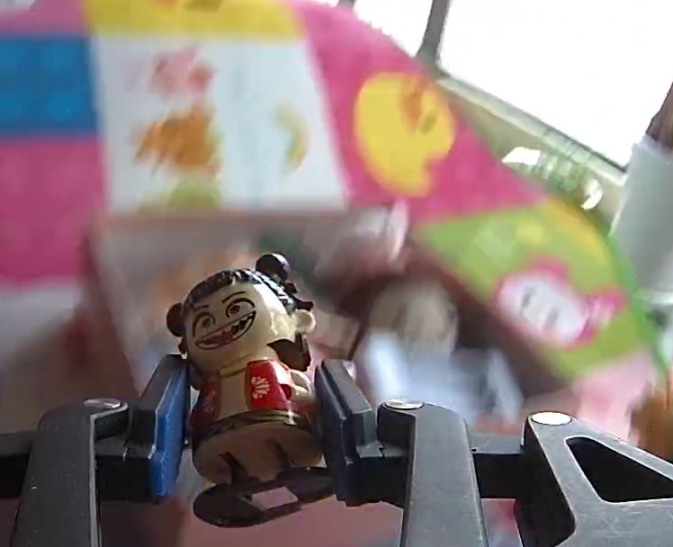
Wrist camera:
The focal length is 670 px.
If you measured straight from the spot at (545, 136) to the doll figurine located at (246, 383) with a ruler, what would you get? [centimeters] 231.8 centimeters.
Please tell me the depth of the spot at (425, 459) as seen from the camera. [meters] 0.090 meters.
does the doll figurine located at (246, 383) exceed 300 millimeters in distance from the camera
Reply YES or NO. NO.
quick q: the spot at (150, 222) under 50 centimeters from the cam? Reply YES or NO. YES.
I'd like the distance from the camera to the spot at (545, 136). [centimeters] 226.6 centimeters.
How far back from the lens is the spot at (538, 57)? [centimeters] 244.8 centimeters.
